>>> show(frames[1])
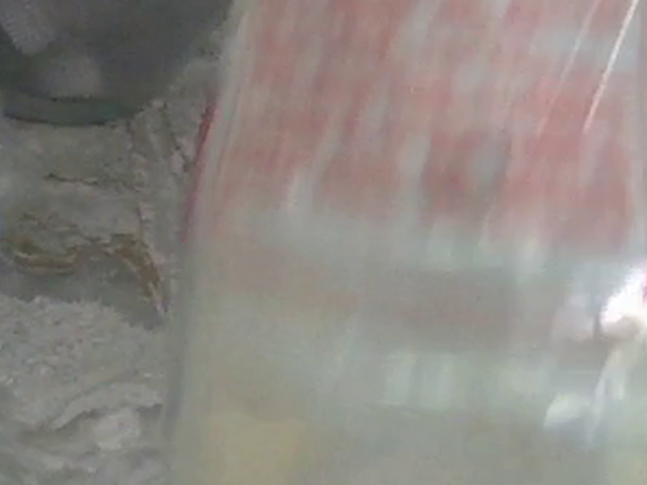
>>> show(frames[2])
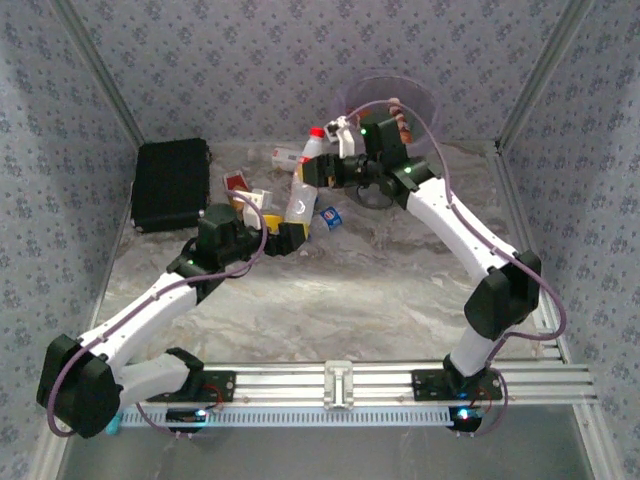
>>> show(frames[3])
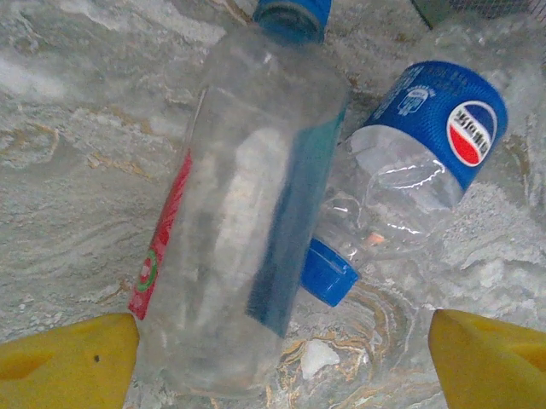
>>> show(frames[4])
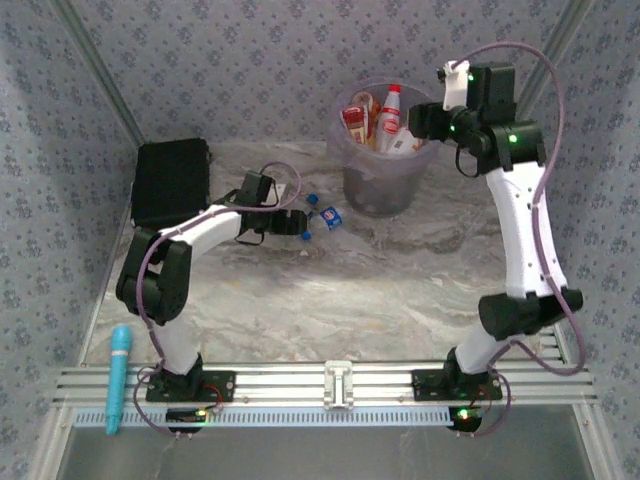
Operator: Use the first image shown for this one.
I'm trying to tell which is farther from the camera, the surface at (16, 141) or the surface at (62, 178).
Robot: The surface at (62, 178) is further away.
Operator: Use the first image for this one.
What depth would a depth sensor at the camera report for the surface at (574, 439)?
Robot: About 7.4 centimeters from the camera.
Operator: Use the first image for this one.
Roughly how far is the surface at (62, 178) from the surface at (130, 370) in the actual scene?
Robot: Best guess: 10.2 centimeters.
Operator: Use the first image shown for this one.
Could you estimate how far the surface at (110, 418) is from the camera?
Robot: It's roughly 35.2 centimeters from the lens.
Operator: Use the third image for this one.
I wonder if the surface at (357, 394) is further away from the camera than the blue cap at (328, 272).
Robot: Yes.
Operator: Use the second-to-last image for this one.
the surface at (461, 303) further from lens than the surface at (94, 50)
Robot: Yes.
